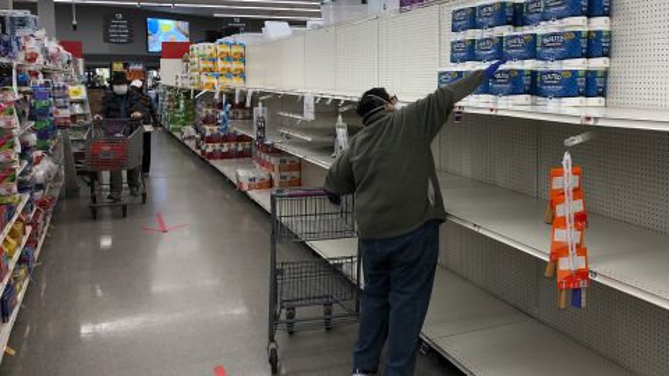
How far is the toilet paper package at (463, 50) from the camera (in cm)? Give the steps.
Endpoints: (450, 50), (474, 50)
True size ≈ 11.8 cm
Size in pixels = 474 − 450 = 24 px
Focal length ≈ 620 px
Distance = focal length × true size ÷ size in pixels = 620 × 11.8 ÷ 24 = 304.8 cm
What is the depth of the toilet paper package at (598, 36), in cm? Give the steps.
Endpoints: (600, 16), (598, 57)
True size ≈ 16.1 cm
Size in pixels = √((600 − 598)² + (57 − 16)²) = 41 px
Distance = focal length × true size ÷ size in pixels = 620 × 16.1 ÷ 41 = 243.5 cm
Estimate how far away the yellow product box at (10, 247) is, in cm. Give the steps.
Endpoints: (10, 237), (10, 256)
True size ≈ 12.0 cm
Size in pixels = 256 − 237 = 19 px
Distance = focal length × true size ÷ size in pixels = 620 × 12.0 ÷ 19 = 391.6 cm
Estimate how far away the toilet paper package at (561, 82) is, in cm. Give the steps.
Endpoints: (535, 82), (585, 82)
True size ≈ 19.5 cm
Size in pixels = 585 − 535 = 50 px
Distance = focal length × true size ÷ size in pixels = 620 × 19.5 ÷ 50 = 241.8 cm
